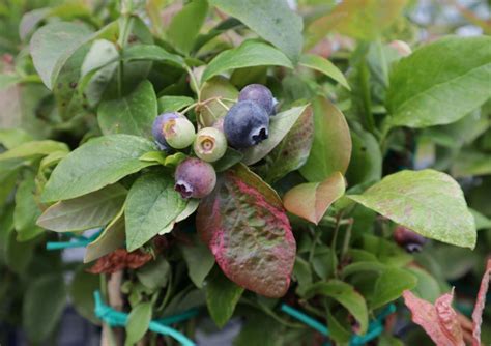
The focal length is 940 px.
range to the red leaf at (249, 232) ... 31.3 centimeters
the cluster of blueberries at (214, 138) z distance from camera ... 29.9 centimeters
lens-to-ripe blue blueberry at (246, 124) distance ... 29.6 centimeters
